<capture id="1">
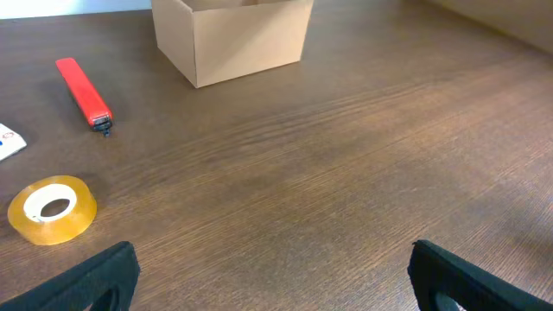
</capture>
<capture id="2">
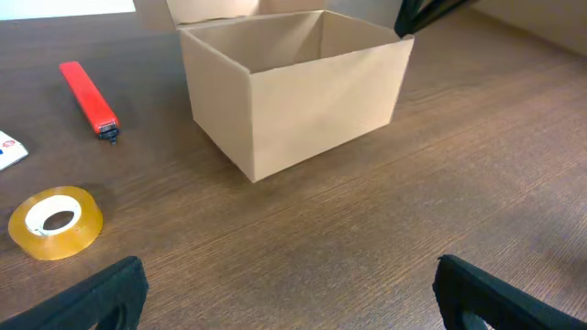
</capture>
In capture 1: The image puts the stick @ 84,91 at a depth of 0.29 m.
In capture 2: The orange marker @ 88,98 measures 0.02 m across.
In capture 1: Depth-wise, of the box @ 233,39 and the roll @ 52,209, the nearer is the roll.
